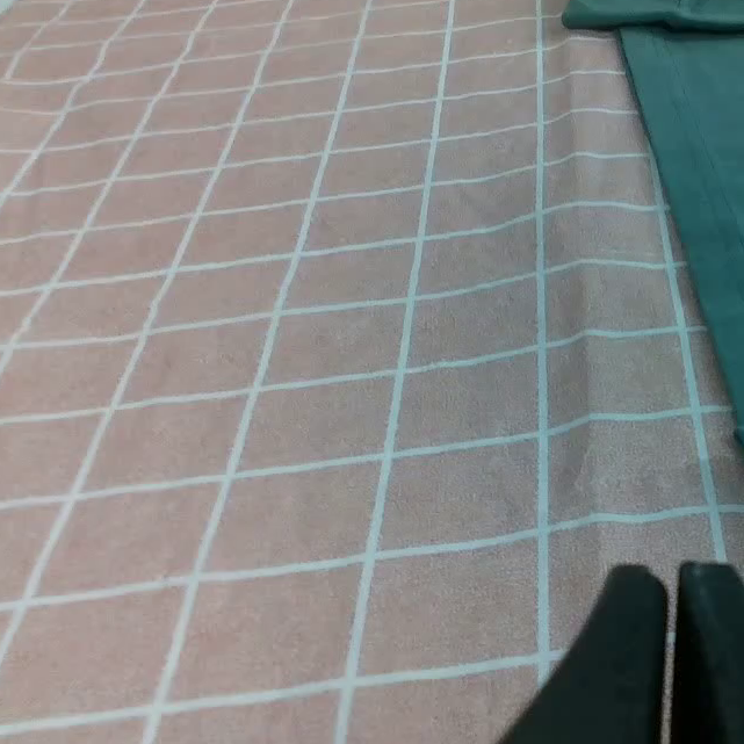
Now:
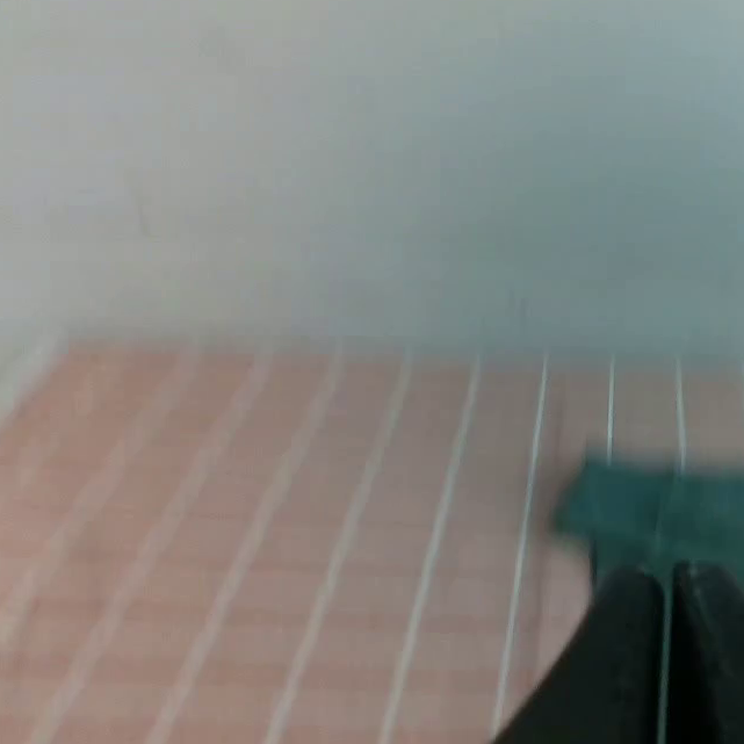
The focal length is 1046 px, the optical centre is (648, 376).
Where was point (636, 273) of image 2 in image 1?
out of view
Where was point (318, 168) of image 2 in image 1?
out of view
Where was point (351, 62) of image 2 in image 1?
out of view
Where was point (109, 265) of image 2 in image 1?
out of view
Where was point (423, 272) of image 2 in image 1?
out of view
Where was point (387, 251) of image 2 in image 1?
out of view
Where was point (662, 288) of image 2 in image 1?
out of view
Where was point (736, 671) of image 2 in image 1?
on the gripper
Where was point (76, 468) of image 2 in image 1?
out of view
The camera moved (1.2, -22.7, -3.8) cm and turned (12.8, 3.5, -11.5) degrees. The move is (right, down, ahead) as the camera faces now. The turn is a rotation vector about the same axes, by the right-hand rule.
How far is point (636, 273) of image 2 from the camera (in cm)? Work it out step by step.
Match in image 1: out of view, so can't triangulate
Depth by eye ≈ 58.3 cm
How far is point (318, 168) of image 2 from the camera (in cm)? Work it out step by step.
Match in image 1: out of view, so can't triangulate
Depth by eye ≈ 54.0 cm
